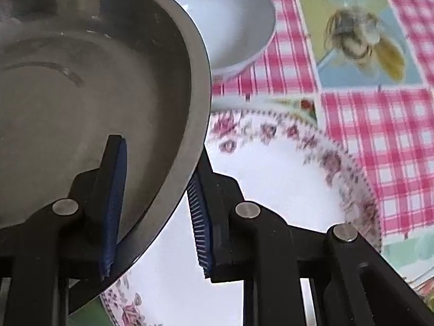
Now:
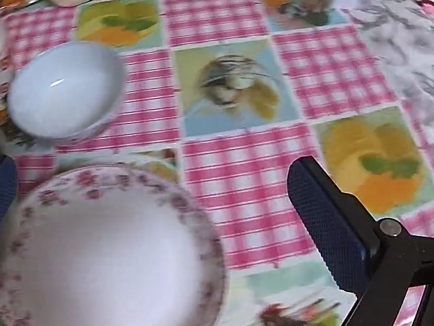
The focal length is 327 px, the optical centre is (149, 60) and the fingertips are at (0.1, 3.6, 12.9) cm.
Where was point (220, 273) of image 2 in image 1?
[371, 241]
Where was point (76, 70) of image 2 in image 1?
out of view
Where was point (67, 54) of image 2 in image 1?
out of view
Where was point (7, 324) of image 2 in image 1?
[114, 314]
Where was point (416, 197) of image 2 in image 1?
out of view
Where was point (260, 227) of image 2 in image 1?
[395, 194]
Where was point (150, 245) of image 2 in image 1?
[292, 209]
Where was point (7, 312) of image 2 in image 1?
[114, 299]
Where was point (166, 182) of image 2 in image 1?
[318, 135]
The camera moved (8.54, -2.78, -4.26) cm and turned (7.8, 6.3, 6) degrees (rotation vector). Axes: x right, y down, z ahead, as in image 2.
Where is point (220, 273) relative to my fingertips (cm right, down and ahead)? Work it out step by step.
In image 1: (371, 241)
Lens distortion: too large to triangulate
Estimated depth ≈ 18.6 cm
Right of the camera ≈ 4.8 cm
Down from the camera ≈ 14.6 cm
From the fingertips = (right, down, depth) - fingertips = (4.8, 14.6, 18.6) - (0.1, 3.6, 12.9) = (4.7, 11.0, 5.7) cm
Between the fingers? no
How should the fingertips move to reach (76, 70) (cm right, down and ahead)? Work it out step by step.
In image 1: out of view, so can't triangulate
Estimated depth ≈ 33.1 cm
Right of the camera ≈ -7.6 cm
Down from the camera ≈ 1.0 cm
From the fingertips = (right, down, depth) - fingertips = (-7.6, 1.0, 33.1) - (0.1, 3.6, 12.9) = (-7.7, -2.6, 20.2) cm
Between the fingers? no
